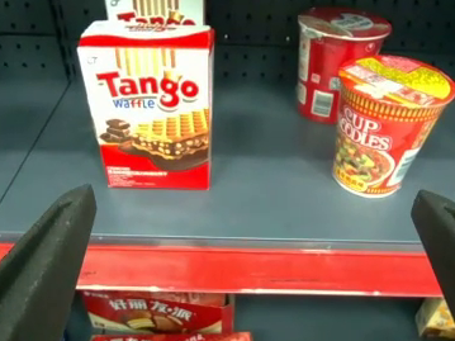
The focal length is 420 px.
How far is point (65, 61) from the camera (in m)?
0.56
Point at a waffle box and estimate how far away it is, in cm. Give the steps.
Pixel: (123, 309)
Endpoints: (87, 311), (232, 314)
Size in the image = sqrt((232 - 87)^2 + (314 - 311)^2) = 145 px
Actual size: about 24.4 cm
Depth = focal length * actual size / size in the image = 420 * 24.4 / 145 = 70.7 cm
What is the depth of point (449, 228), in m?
0.10
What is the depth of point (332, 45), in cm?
43.1
